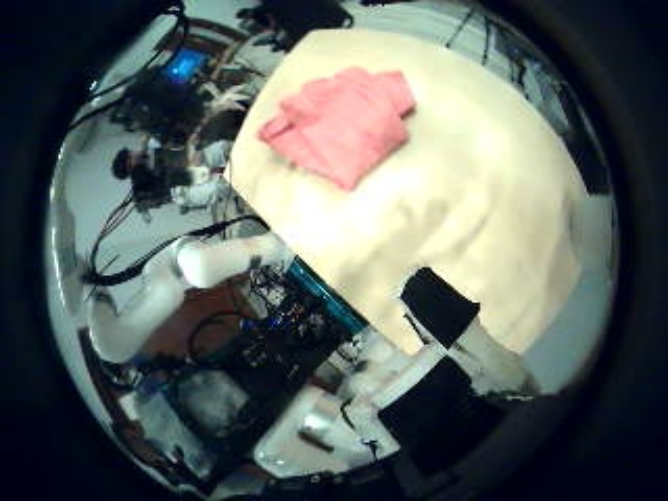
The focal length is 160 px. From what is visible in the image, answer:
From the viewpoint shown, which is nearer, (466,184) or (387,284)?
(466,184)

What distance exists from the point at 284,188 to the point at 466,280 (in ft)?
1.700

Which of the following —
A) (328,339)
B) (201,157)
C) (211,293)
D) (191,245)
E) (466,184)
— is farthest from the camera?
(211,293)

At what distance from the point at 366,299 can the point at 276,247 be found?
301mm

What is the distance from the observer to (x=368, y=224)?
34.7cm

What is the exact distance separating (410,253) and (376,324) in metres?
0.204

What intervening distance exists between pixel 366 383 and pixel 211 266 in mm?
414

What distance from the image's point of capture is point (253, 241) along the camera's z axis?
0.422 metres

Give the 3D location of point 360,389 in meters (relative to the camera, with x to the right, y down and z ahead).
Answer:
(0.063, 0.291, 0.245)

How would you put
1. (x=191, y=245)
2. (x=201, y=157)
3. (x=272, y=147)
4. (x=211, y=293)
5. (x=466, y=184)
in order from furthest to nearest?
(x=211, y=293)
(x=201, y=157)
(x=272, y=147)
(x=191, y=245)
(x=466, y=184)

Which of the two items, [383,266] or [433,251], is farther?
[383,266]

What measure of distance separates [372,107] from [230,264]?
1.536 feet

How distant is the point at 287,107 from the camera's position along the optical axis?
0.300 m

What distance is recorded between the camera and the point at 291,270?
0.548 m

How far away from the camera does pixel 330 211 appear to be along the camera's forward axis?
0.385m

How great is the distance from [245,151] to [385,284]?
66.7 cm

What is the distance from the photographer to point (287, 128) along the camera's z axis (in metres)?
0.350

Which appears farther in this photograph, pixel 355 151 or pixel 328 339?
pixel 328 339

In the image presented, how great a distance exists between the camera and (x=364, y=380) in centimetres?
26.3

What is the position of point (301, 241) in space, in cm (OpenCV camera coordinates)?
(-7.8, -1.4, 44.3)

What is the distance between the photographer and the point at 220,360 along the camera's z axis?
19.35 inches

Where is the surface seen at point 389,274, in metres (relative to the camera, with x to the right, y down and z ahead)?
(0.137, 0.065, 0.343)

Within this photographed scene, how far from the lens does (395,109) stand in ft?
0.774
